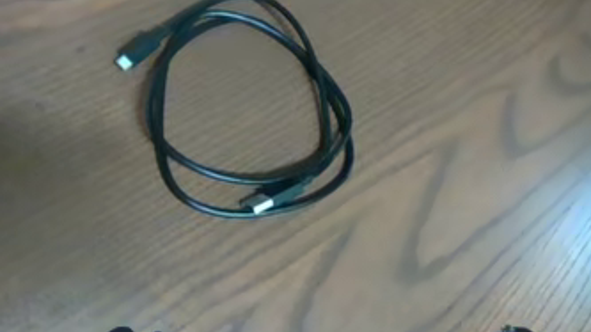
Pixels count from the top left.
Given the spot at pixel [144, 166] and the spot at pixel [307, 100], return the one farther from the camera.
Options: the spot at pixel [144, 166] | the spot at pixel [307, 100]
the spot at pixel [307, 100]
How far into the scene is the spot at pixel [377, 247], counting from the camera?
Options: 0.650 m | 0.345 m
0.345 m
What is the Euclidean distance between the spot at pixel [144, 166] and the spot at pixel [377, 247]?
Options: 0.249 m | 0.143 m | 0.047 m | 0.082 m
0.143 m
So how far is the spot at pixel [551, 215] from the spot at pixel [403, 15]?
Options: 0.261 m | 0.370 m | 0.130 m | 0.184 m
0.184 m
Say the depth of the spot at pixel [139, 137].
Options: 0.307 m | 0.174 m
0.307 m
